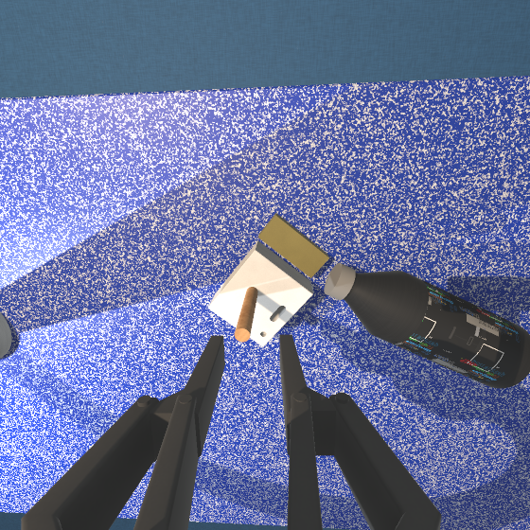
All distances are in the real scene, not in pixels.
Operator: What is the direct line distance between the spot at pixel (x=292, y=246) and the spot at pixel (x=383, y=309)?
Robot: 4 inches.
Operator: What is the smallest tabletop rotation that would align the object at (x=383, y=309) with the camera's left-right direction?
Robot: 24 degrees.
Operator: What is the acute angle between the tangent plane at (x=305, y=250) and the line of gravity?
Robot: 90 degrees.
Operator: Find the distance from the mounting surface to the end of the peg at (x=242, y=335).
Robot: 3 inches.
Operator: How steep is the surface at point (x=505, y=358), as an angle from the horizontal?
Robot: 14 degrees.
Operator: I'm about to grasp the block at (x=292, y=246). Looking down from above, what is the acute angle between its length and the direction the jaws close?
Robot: 39 degrees.
